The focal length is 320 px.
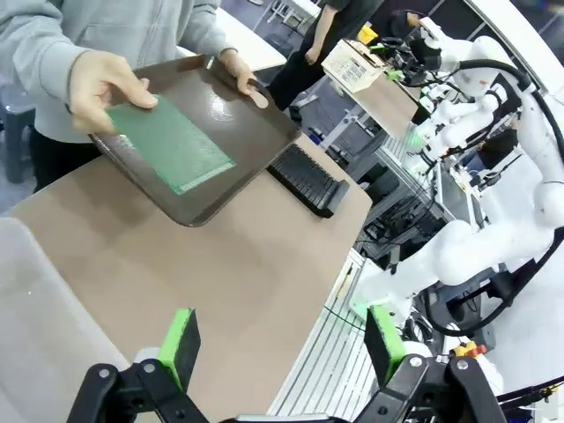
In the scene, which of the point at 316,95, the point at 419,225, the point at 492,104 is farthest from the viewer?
the point at 316,95

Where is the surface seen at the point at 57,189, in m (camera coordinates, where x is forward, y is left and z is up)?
(0.506, 0.433, 0.052)

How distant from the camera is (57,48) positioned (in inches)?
12.01

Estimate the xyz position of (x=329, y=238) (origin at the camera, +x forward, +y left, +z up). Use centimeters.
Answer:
(86.2, -12.8, -6.1)

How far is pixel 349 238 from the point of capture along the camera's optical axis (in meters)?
0.92

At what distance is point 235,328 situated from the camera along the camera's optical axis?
1.881 ft

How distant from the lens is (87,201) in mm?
534

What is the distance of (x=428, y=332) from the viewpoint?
1.05 m

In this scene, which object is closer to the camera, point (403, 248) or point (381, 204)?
point (381, 204)

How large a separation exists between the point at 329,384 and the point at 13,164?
62.40 inches

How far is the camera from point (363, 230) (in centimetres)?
221.5

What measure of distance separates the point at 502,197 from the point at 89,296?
2414 mm

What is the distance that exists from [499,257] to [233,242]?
666mm

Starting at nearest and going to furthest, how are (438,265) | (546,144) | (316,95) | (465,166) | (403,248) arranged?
(546,144)
(438,265)
(403,248)
(465,166)
(316,95)

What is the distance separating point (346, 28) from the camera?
191.3 cm

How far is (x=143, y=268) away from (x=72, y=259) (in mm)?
132

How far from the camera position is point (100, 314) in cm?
44.5

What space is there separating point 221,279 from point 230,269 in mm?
33

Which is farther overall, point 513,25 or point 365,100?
point 513,25

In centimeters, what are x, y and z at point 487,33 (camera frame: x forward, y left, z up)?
(392.6, -347.2, 307.2)

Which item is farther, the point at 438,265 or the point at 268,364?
the point at 438,265

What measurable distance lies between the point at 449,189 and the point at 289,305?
185.5 centimetres

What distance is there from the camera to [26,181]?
122.1cm
